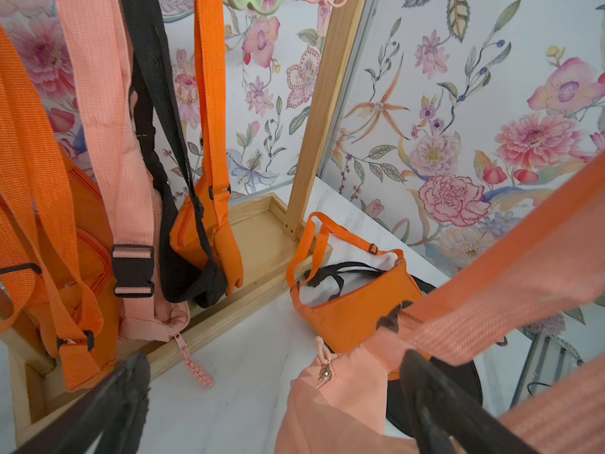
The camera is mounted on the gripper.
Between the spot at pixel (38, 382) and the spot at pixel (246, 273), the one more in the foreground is the spot at pixel (38, 382).
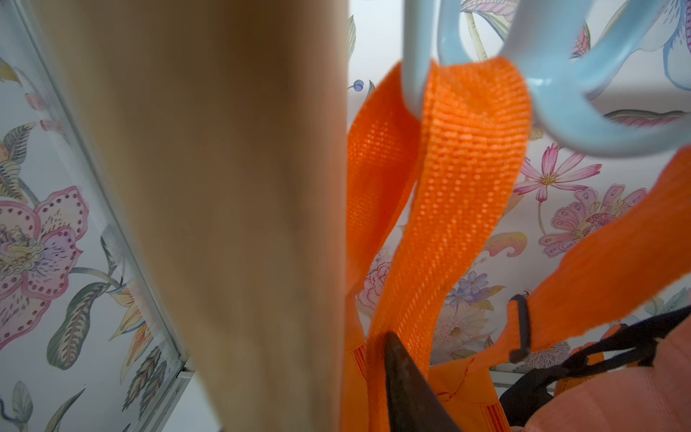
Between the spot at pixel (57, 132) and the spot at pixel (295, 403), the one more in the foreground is the spot at pixel (295, 403).
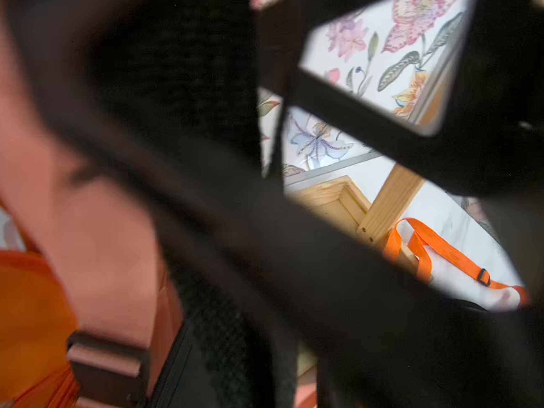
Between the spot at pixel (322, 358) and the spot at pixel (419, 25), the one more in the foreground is the spot at pixel (322, 358).
